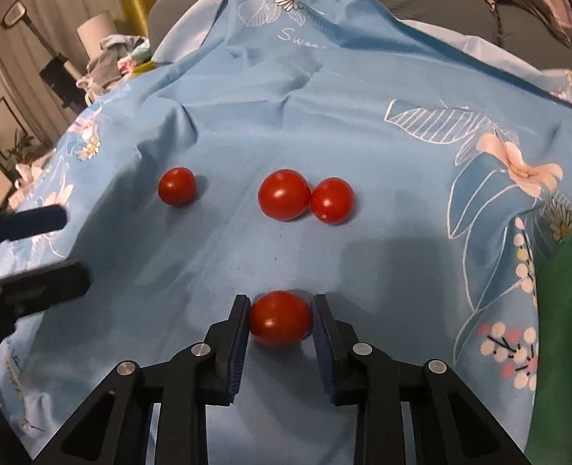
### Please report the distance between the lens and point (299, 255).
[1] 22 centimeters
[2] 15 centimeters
[2] 15 centimeters

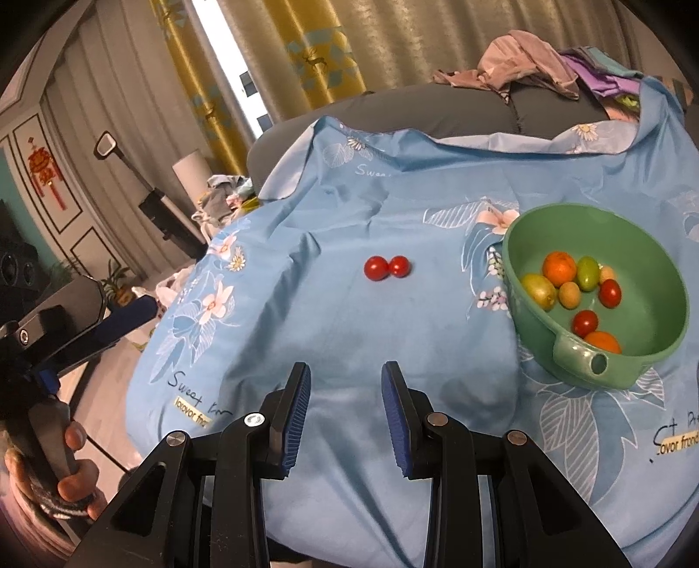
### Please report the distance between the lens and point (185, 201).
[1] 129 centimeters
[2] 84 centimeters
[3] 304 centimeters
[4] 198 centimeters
[1] 129 centimeters

